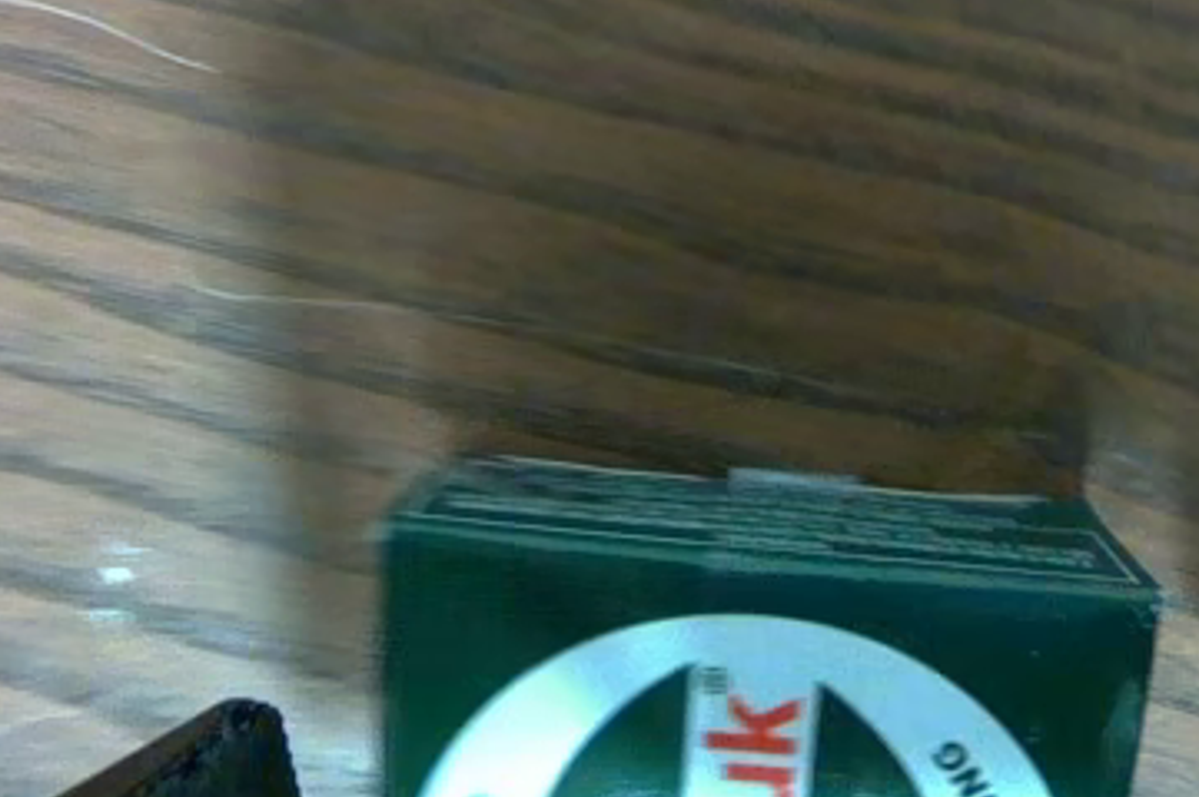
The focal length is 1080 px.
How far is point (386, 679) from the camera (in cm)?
8.5
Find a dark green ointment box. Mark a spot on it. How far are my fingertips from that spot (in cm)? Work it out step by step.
Where the fingertips would meet: pixel (726, 753), depth ≈ 9.5 cm
Dark green ointment box: pixel (768, 689), depth ≈ 8.4 cm
Ahead = object depth - fingertip depth = 8.4 - 9.5 = -1.1 cm
Right of the fingertips ≈ 0.3 cm
Down from the fingertips ≈ -0.9 cm
Straight-line distance = √(ahead² + right² + down²) = √((-1.1)² + 0.3² + (-0.9)²) = 1.5 cm
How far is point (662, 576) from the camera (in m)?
0.083
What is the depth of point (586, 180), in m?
0.102
